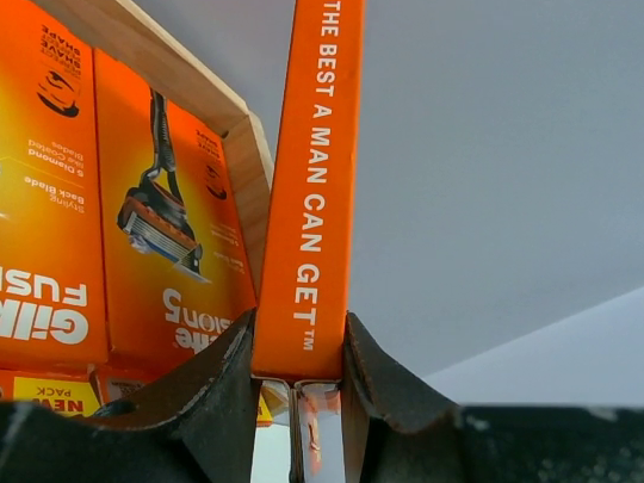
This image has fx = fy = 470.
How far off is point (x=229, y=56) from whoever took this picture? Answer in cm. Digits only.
31.6

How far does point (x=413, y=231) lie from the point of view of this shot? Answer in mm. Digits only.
523

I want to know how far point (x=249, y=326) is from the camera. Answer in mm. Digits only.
126

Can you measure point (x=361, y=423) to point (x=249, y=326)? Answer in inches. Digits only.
2.2

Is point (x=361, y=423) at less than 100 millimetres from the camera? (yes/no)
yes

